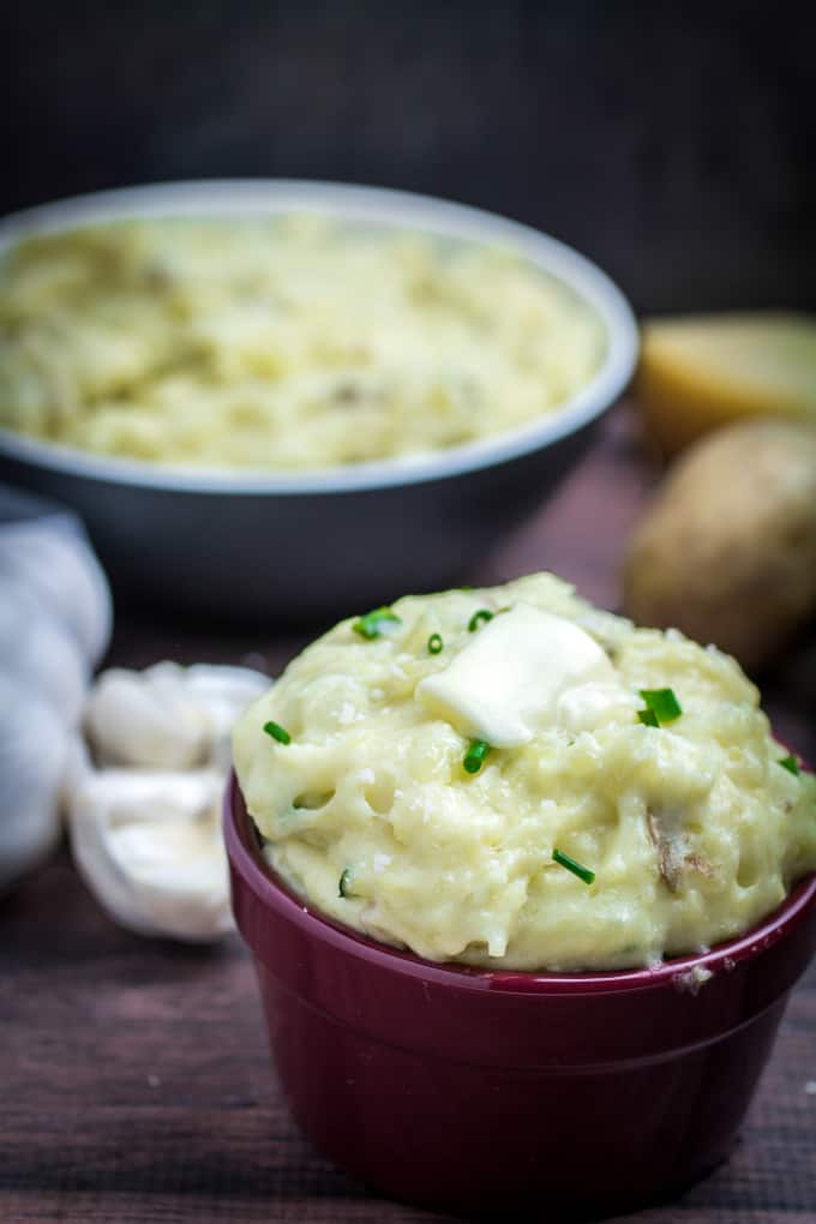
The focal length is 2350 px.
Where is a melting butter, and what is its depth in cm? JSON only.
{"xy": [523, 679], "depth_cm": 31.3}
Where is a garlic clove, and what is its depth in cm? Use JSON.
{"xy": [169, 713], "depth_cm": 39.0}
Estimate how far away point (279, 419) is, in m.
0.444
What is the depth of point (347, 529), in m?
0.432
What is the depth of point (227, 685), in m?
0.401
